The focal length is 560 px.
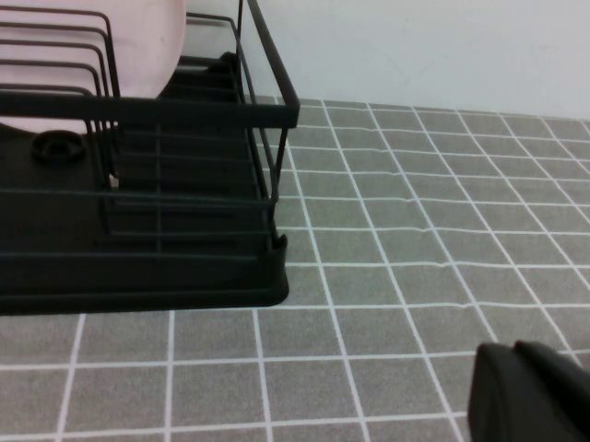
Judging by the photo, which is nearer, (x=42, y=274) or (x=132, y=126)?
(x=42, y=274)

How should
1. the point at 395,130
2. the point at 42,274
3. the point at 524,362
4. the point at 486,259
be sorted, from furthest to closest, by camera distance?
the point at 395,130
the point at 486,259
the point at 42,274
the point at 524,362

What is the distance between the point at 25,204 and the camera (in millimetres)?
341

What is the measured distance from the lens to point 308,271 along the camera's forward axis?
1.143ft

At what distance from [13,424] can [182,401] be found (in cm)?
7.3

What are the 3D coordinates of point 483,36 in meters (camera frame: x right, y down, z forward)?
(0.176, -0.182, 0.521)

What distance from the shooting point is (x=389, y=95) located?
1.797 ft

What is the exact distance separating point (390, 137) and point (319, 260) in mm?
187

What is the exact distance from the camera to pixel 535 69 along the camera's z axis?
0.551m

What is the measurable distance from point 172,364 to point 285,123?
0.132m

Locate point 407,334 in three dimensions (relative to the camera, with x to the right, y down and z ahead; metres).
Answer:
(0.066, 0.059, 0.322)

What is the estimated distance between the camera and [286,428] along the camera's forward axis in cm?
26.4

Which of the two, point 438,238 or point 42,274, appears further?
point 438,238

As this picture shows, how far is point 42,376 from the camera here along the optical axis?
265 millimetres

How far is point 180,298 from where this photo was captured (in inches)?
12.22

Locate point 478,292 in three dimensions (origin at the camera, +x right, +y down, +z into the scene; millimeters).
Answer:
(119, 38, 361)

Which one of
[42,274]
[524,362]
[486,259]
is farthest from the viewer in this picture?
[486,259]

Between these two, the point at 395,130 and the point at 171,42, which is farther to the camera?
the point at 395,130

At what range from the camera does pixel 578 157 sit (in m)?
0.529

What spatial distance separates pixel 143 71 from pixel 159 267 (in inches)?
6.74

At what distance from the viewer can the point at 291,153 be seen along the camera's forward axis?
1.474 feet

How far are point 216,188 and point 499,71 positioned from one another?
32.4cm

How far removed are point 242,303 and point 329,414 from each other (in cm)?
8.1
